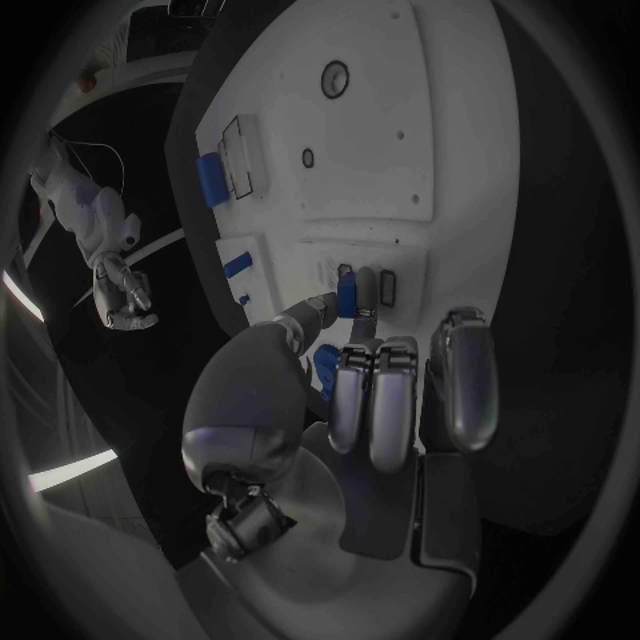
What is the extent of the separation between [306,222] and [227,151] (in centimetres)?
12.3

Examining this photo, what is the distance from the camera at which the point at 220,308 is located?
535mm

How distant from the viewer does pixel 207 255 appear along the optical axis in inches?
16.16

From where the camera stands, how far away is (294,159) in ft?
0.411

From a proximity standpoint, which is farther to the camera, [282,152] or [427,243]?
[282,152]

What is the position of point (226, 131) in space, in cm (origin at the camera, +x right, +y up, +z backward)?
(-10.4, 16.3, -13.8)

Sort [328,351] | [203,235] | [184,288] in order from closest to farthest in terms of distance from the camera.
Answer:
[328,351] → [203,235] → [184,288]

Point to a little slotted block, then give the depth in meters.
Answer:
(378, 284), 0.130 meters

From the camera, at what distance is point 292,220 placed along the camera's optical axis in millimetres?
168

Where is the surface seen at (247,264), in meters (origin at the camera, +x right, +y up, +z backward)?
(-0.100, 0.059, -0.225)

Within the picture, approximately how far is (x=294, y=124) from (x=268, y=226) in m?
0.101

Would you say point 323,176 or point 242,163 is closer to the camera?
point 323,176

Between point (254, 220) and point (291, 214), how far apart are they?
0.074 metres

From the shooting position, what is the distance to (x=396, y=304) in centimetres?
12.8

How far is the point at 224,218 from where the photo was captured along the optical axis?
0.840 feet

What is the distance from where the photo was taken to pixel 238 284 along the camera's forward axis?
296 millimetres

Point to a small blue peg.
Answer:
(346, 292)

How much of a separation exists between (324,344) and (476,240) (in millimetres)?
183

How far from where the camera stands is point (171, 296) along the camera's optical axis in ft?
3.809
